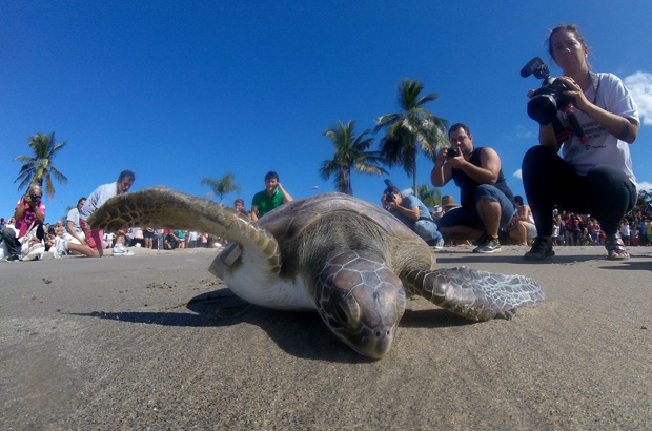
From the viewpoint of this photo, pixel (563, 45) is 6.0 ft away.
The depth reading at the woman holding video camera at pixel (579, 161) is 6.2 ft.
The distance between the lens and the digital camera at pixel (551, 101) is 5.6 ft.
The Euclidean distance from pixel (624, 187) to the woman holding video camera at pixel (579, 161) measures 0.7 ft.
